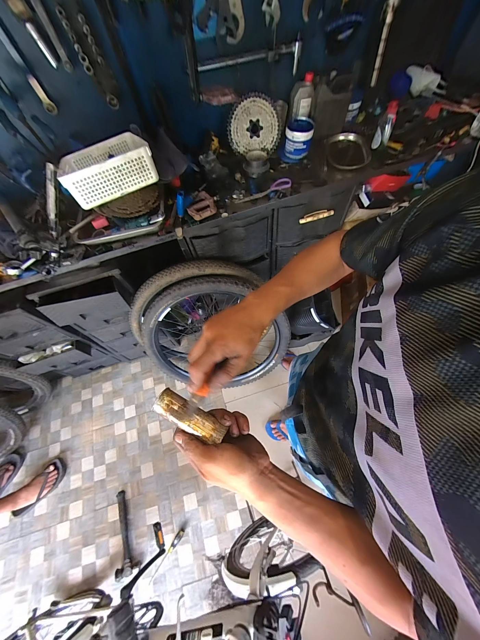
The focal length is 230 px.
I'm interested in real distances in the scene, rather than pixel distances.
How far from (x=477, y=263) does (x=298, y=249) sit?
0.956 meters

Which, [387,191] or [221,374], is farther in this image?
[387,191]

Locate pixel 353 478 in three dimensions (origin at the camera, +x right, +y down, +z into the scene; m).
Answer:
(0.137, 0.191, 0.280)

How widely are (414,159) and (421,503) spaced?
110.2cm

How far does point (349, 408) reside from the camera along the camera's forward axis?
0.967ft

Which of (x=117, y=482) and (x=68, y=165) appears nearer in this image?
(x=68, y=165)

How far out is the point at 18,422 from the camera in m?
1.200

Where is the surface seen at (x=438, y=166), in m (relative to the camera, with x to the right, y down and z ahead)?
(0.916, -0.710, 1.074)

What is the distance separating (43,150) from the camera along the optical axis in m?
0.769

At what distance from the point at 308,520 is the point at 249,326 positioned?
253mm

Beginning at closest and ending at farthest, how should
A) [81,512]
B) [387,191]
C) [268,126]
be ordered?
1. [268,126]
2. [387,191]
3. [81,512]

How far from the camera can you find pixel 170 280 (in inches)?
37.11

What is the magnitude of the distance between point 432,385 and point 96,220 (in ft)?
3.035

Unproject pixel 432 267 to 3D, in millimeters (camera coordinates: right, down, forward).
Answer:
(170, -46, 205)

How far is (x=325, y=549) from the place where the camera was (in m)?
0.275

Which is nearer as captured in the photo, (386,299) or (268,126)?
(386,299)

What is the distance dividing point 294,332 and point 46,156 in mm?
1246

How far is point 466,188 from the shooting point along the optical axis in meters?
0.204

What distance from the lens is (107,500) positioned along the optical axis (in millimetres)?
1212

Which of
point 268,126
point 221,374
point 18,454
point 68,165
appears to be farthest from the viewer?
point 18,454

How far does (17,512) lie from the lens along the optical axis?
1218 millimetres

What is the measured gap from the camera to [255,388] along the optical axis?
1381 millimetres

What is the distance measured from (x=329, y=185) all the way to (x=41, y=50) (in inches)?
35.74
